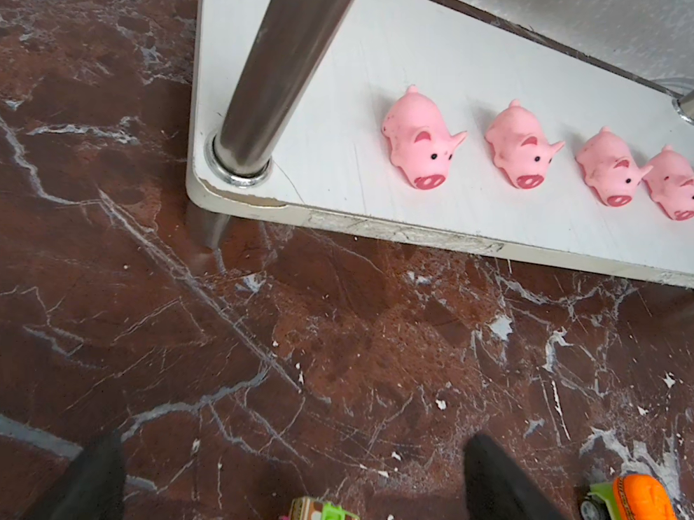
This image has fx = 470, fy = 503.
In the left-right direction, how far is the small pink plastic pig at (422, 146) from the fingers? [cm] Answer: Maybe 6.3 cm to the right.
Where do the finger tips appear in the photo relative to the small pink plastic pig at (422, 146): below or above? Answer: The finger tips appear below the small pink plastic pig at (422, 146) in the photo.
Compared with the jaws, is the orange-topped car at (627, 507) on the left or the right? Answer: Right, I think.
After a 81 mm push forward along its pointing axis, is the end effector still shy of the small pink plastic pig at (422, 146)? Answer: yes
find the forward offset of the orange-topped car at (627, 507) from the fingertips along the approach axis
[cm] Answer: Something like 8.7 cm.
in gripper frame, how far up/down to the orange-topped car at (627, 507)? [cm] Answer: Move 15.9 cm down.
